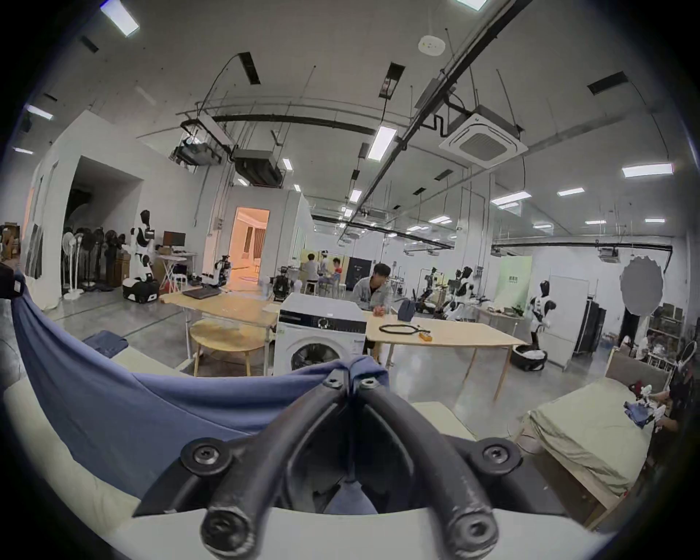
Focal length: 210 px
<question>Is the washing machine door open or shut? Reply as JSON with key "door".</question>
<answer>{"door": "shut"}</answer>
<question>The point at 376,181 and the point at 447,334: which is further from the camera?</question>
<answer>The point at 376,181.</answer>
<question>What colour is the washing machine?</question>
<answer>The washing machine is white.</answer>
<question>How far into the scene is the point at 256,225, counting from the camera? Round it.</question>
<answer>~5.8m.</answer>
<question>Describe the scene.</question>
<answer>A gripper holds a piece of blue fabric in a large, brightly lit indoor workspace. Beyond it are a white front-loading washing machine, wooden tables and a person leaning over a table. Several robots and a few other people are further back.</answer>
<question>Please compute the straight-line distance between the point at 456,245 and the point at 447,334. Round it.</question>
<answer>~5.5m.</answer>
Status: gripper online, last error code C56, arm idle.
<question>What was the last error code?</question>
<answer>C56</answer>
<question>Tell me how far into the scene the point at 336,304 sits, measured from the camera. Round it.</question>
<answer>~1.7m.</answer>
